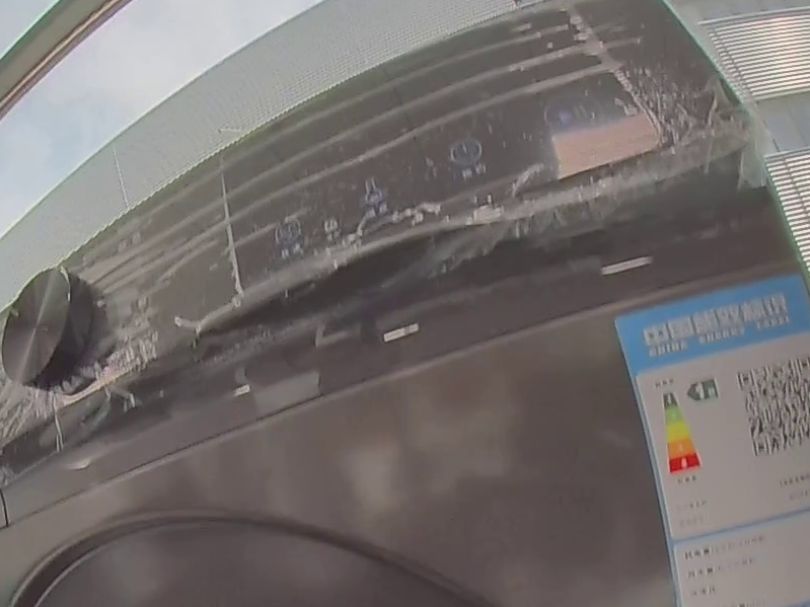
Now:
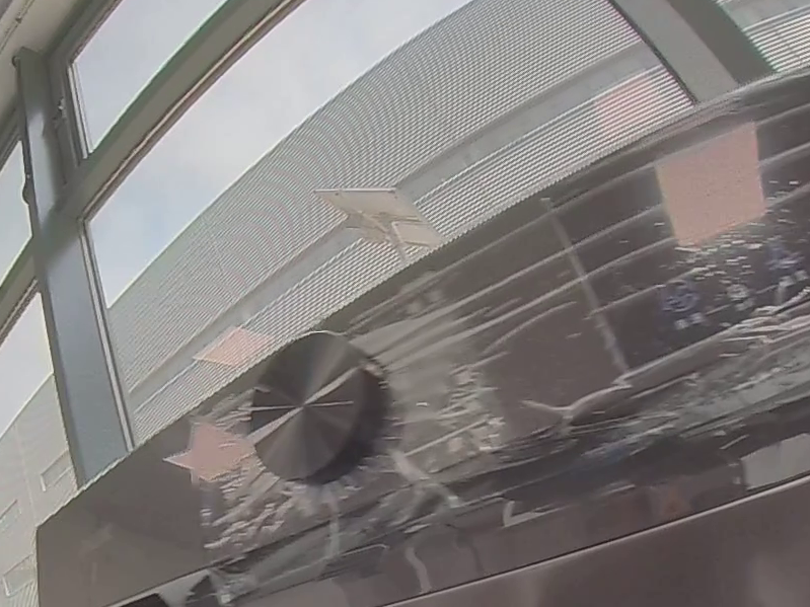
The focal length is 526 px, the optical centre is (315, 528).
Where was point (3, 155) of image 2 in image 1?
out of view
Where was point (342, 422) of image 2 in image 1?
[52, 339]
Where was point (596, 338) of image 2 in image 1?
[227, 268]
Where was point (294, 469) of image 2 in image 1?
[24, 378]
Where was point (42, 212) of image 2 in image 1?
out of view
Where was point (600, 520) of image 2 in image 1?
[227, 413]
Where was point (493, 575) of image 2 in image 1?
[160, 459]
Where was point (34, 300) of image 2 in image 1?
out of view
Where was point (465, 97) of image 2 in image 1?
[344, 53]
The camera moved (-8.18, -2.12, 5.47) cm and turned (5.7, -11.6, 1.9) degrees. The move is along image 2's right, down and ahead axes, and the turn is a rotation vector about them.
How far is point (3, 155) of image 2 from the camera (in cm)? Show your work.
Same point in image 1: out of view, so can't triangulate
Estimated depth ≈ 173.5 cm
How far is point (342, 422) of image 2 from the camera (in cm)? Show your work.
Same point in image 1: (52, 339)
Lens distortion: too large to triangulate
Estimated depth ≈ 18.4 cm
